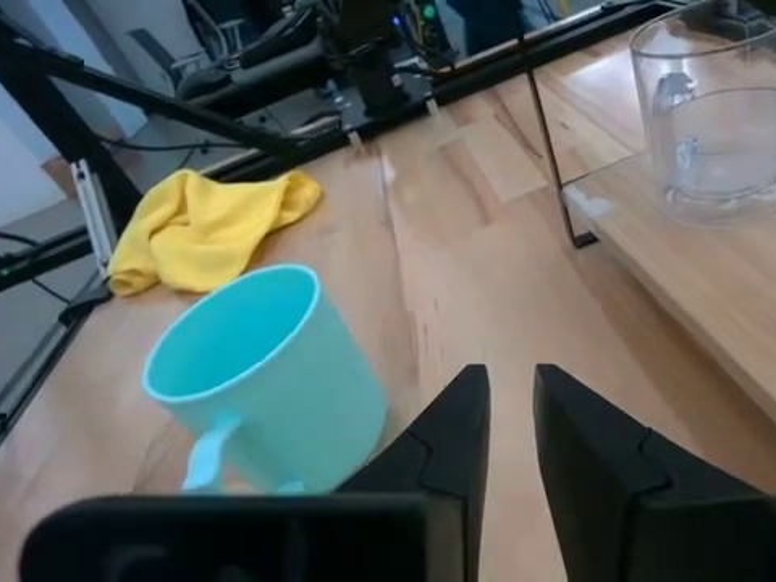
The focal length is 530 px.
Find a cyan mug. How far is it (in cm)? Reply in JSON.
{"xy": [257, 374], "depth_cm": 20.7}
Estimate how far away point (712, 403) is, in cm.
23.9
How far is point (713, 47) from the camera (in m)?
0.215
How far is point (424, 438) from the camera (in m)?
0.072
